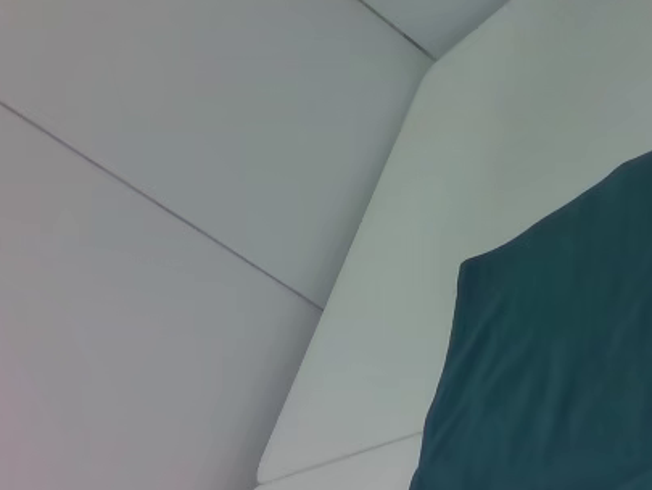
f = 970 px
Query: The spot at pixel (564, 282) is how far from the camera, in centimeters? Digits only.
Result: 64.8
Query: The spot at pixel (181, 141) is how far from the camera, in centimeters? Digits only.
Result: 105.1
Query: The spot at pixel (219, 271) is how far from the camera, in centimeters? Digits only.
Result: 104.3
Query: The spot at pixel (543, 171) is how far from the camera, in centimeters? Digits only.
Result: 79.2
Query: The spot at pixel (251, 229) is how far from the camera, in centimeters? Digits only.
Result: 107.2
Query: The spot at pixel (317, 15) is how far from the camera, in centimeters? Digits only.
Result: 117.4
